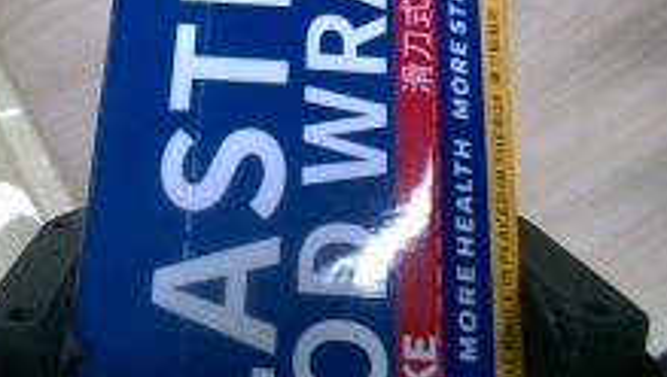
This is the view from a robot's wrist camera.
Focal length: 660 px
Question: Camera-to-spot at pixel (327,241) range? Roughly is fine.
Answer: 0.08 m.

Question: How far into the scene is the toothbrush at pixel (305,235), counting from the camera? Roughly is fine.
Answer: Not found.

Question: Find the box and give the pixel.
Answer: (287,150)

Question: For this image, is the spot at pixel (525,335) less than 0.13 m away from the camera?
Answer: Yes.

